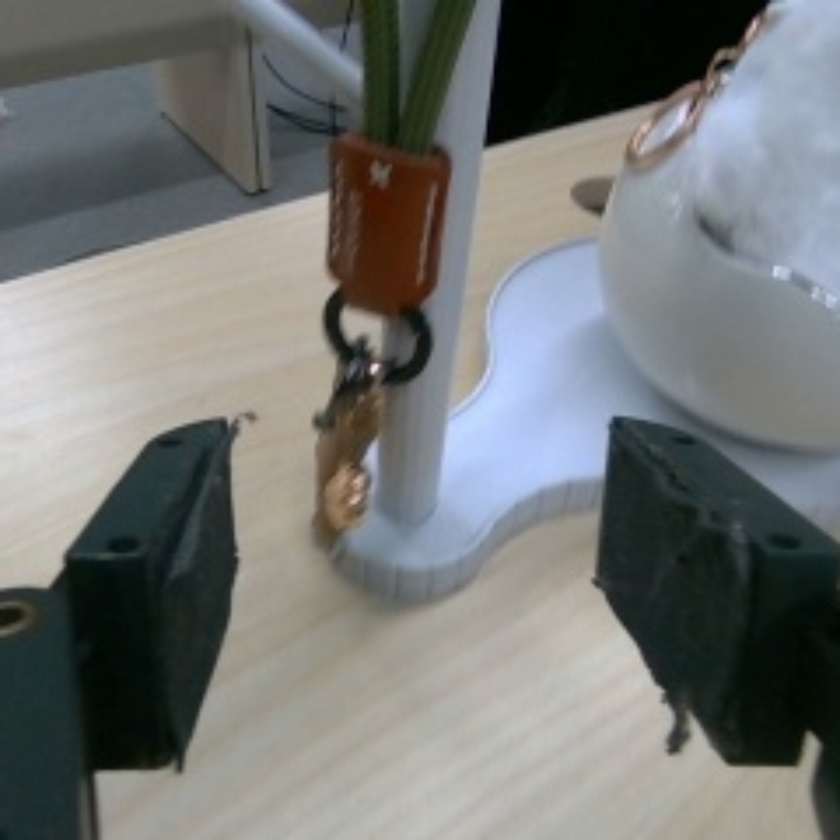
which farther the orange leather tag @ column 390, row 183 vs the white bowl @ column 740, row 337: white bowl
